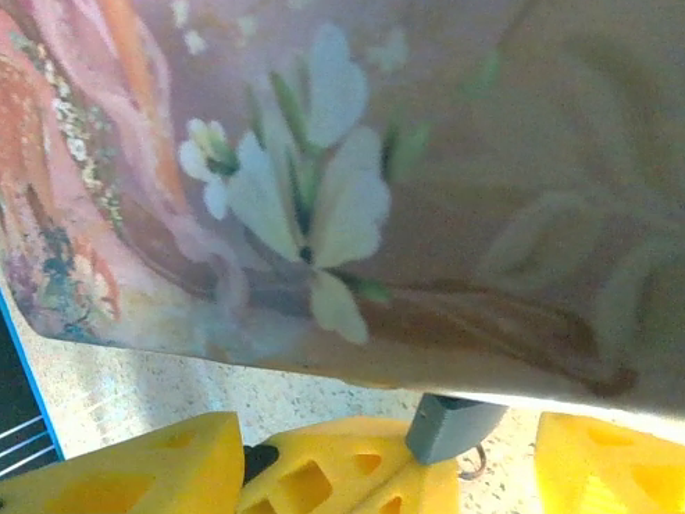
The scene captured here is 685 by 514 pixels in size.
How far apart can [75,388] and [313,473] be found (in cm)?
39.8

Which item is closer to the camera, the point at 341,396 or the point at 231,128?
the point at 231,128

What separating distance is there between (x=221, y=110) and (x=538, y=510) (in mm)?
149

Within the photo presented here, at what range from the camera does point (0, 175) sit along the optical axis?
127 millimetres

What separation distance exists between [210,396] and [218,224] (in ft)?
0.734

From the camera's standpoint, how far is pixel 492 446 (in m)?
0.166

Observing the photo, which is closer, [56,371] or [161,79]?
[161,79]

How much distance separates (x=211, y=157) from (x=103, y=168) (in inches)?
1.20

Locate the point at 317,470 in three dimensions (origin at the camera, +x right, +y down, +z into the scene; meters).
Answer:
(-0.006, 0.049, 0.127)

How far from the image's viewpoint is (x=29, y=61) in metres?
0.103

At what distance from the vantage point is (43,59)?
0.325ft

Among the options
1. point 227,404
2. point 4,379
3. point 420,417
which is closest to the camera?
point 420,417

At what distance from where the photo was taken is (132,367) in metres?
0.355

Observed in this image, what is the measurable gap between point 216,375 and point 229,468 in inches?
7.70

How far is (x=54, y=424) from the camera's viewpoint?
1.819ft

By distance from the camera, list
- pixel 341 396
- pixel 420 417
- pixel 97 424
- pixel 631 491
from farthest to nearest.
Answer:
1. pixel 97 424
2. pixel 341 396
3. pixel 420 417
4. pixel 631 491

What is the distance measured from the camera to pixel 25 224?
0.127m

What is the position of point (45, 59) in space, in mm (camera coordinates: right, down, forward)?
(-53, -36, 99)

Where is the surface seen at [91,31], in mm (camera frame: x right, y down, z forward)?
(-40, -36, 88)

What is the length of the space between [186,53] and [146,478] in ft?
0.189

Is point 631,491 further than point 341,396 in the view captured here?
No

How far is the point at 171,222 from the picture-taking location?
9.4 centimetres

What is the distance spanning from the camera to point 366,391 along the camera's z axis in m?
0.200
